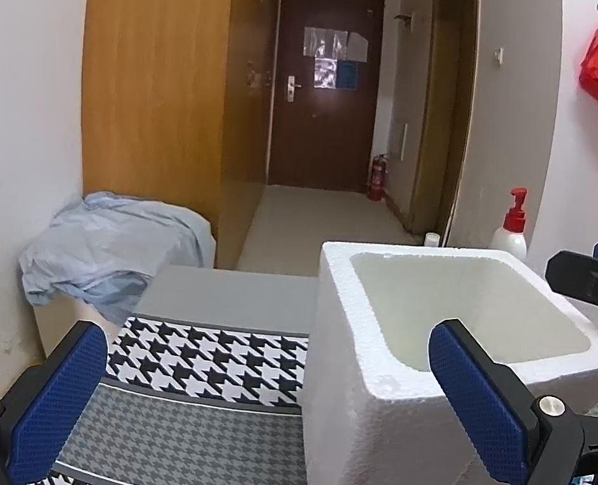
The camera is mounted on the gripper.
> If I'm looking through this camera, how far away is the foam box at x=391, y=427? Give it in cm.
16.0
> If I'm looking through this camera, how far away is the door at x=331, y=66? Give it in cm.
357.6
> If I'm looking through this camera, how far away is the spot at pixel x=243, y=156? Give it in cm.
200.8
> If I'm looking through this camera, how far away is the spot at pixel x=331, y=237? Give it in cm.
282.7
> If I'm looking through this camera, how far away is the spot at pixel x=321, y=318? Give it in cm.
28.8
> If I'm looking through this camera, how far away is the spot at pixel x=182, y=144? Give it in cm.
137.4
